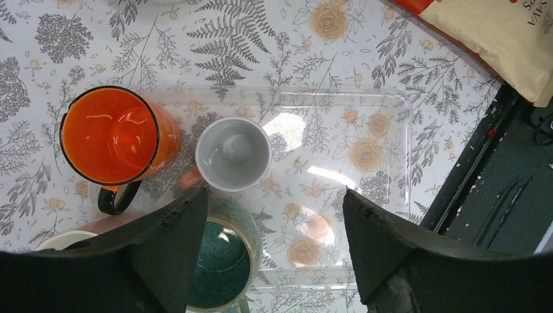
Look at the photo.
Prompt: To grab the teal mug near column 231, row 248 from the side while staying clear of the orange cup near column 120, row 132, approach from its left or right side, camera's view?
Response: Right

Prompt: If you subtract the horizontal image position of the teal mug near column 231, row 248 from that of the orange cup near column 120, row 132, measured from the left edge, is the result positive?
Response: No

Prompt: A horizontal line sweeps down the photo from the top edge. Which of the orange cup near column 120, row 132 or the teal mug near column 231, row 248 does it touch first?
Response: The orange cup

